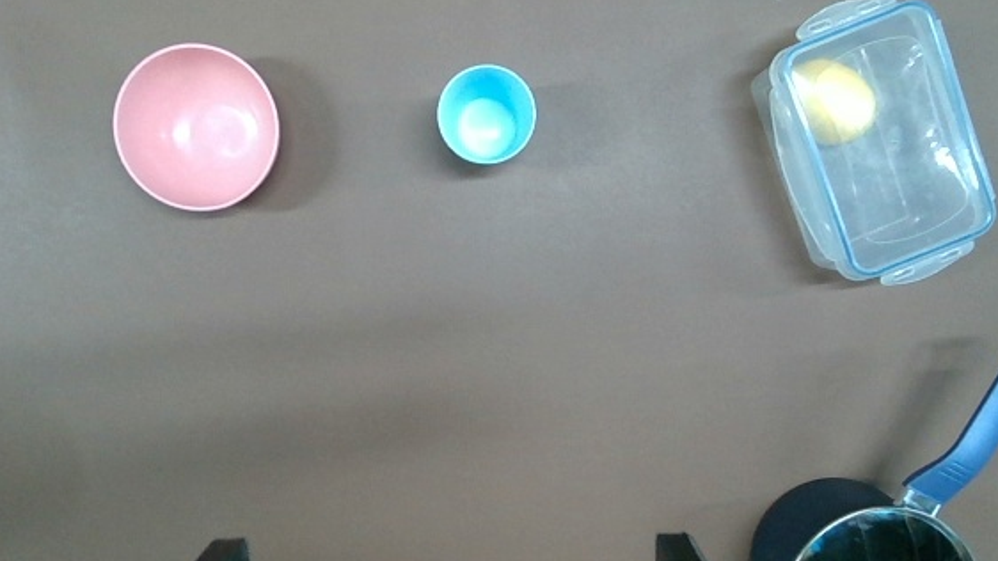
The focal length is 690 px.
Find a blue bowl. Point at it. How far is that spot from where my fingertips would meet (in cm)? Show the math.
Where the fingertips would meet: at (456, 544), depth ≈ 16.4 cm
Blue bowl: at (487, 109), depth ≈ 60.9 cm
Forward = object depth - fingertip depth = 60.9 - 16.4 = 44.5 cm
Right of the fingertips ≈ -0.2 cm
Down from the fingertips ≈ -22.4 cm
Total distance = sqrt(forward^2 + right^2 + down^2) = sqrt(44.5^2 + (-0.2)^2 + (-22.4)^2) = 49.8 cm
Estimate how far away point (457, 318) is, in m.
0.63
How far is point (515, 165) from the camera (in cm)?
61.9
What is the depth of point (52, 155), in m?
0.61
